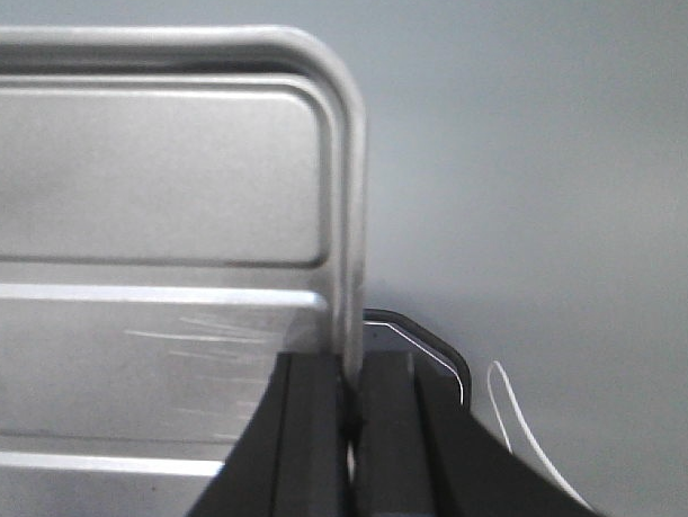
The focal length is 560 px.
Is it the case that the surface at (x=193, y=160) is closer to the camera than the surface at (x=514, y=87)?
Yes
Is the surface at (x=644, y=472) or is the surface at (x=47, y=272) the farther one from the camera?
The surface at (x=644, y=472)
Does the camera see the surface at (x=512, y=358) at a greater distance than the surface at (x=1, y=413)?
Yes
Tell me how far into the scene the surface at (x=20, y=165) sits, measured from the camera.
12.5 cm
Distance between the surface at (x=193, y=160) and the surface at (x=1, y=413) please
8.3 cm
